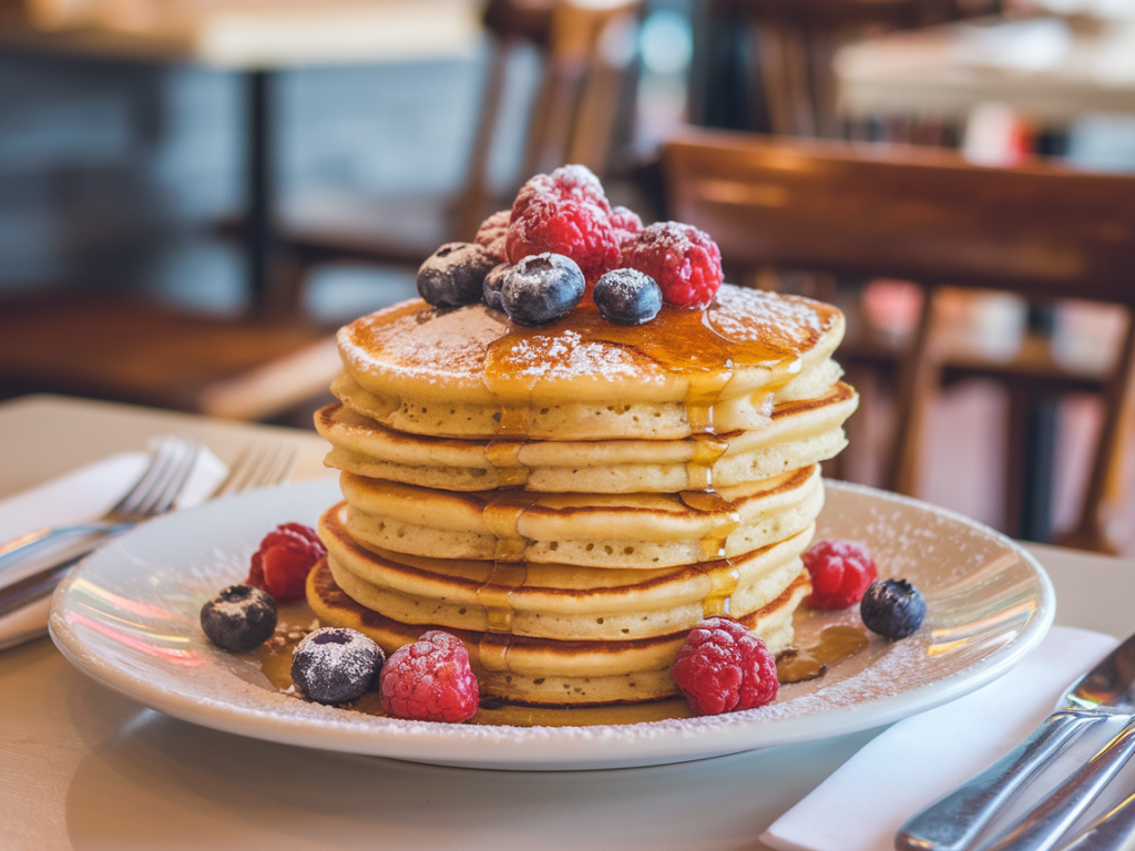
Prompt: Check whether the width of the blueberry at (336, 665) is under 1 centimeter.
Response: No.

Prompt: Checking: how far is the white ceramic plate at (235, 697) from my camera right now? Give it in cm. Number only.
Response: 39.2

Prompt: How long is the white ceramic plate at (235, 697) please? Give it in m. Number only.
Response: 0.228

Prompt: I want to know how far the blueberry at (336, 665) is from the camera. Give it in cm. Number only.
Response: 40.5

